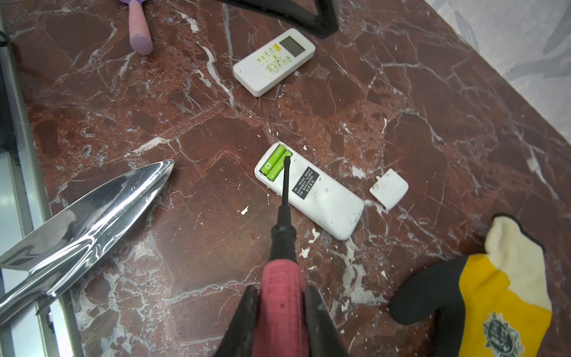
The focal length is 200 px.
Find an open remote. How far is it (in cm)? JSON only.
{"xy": [308, 191], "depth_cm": 23.6}
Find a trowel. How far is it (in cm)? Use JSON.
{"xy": [86, 216], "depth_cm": 20.3}
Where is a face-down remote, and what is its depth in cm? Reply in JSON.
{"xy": [324, 201], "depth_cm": 23.4}
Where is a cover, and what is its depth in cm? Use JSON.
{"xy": [389, 188], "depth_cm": 26.5}
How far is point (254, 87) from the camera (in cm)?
27.8
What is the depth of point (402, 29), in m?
0.386
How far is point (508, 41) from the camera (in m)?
0.378
